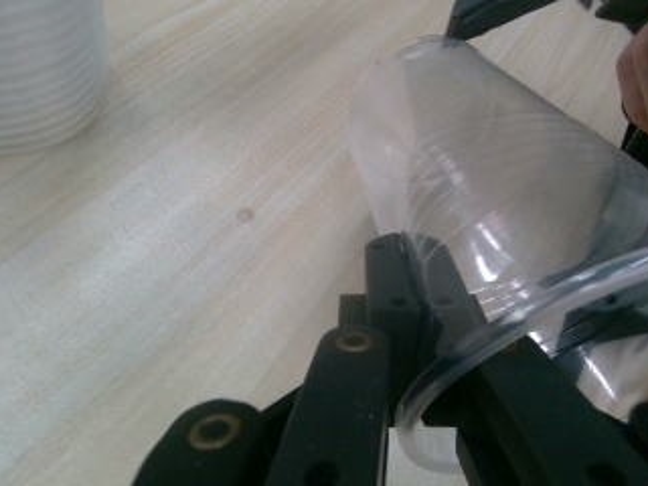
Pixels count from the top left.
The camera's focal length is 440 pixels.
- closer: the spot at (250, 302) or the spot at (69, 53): the spot at (69, 53)
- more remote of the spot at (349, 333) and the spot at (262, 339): the spot at (262, 339)
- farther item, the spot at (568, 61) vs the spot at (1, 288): the spot at (568, 61)
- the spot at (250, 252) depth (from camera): 166 millimetres
